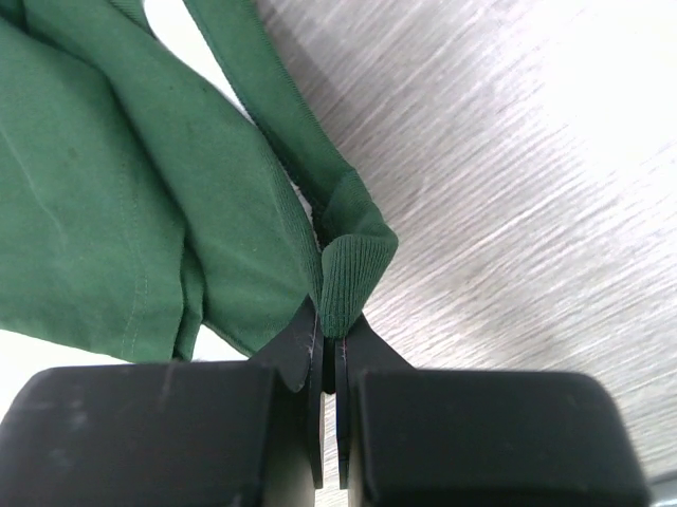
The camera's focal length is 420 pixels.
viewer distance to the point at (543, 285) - 18 cm
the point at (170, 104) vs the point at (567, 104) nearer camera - The point at (567, 104)
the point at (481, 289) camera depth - 18 cm
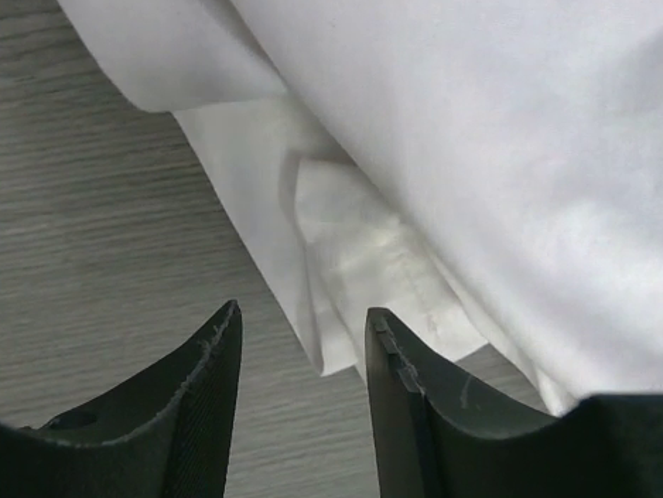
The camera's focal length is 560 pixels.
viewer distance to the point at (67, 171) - 15 cm
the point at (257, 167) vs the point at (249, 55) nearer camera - The point at (249, 55)
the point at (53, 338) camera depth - 16 cm
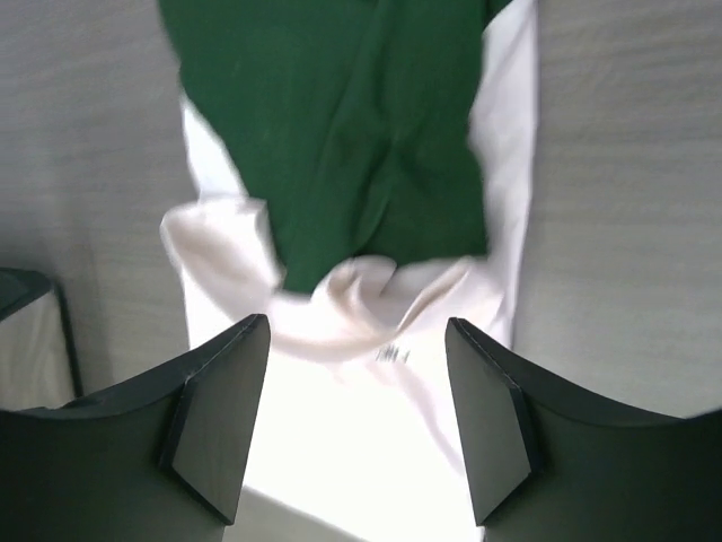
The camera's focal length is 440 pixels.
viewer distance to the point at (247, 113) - 29 cm
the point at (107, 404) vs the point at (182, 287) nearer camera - The point at (107, 404)
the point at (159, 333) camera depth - 39 cm
